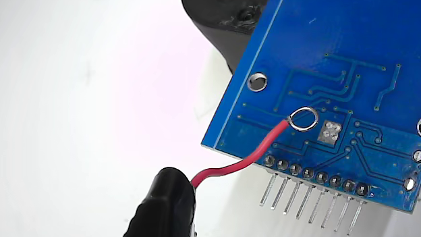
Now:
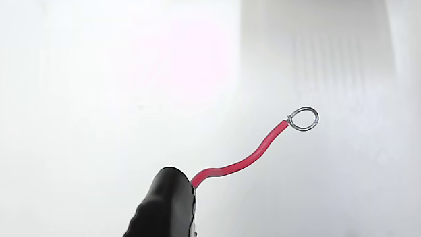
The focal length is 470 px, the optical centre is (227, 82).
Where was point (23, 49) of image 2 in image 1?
[58, 126]
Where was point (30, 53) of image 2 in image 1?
[61, 132]
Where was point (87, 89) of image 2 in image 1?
[92, 186]
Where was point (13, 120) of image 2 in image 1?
[34, 185]
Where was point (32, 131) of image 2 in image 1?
[45, 201]
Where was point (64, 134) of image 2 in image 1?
[66, 216]
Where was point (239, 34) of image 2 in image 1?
[228, 186]
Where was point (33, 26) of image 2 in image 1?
[70, 106]
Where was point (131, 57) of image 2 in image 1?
[134, 173]
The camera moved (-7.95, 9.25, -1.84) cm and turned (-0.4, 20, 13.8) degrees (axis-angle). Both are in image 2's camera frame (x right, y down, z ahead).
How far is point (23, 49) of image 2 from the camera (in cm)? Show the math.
Same point in image 1: (58, 126)
Lens distortion: too large to triangulate
Estimated depth ≈ 27.7 cm
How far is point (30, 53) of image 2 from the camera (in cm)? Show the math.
Same point in image 1: (61, 132)
Lens distortion: too large to triangulate
Estimated depth ≈ 27.5 cm
